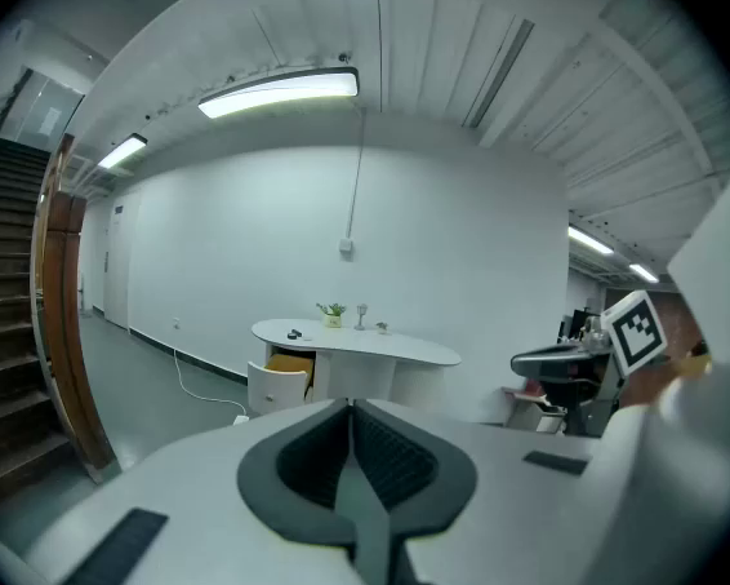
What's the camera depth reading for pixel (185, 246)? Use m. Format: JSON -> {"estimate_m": 1.56}
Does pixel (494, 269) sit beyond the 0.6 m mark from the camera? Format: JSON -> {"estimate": true}
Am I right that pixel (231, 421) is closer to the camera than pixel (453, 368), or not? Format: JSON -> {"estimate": true}
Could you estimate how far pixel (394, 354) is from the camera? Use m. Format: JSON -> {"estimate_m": 0.94}
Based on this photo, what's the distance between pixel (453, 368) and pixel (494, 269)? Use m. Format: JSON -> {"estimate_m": 0.84}
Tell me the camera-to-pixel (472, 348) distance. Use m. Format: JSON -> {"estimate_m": 1.41}
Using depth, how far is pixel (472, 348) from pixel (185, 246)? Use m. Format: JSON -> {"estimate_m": 2.90}
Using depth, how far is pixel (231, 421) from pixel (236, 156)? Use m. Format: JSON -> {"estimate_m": 2.37}
